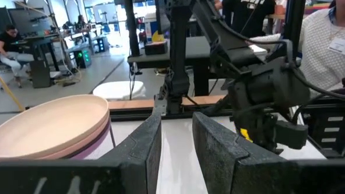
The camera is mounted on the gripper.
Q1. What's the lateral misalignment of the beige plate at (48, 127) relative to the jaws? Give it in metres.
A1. 0.220 m to the left, more or less.

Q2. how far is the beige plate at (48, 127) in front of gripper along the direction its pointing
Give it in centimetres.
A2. Close to 21.0 cm.

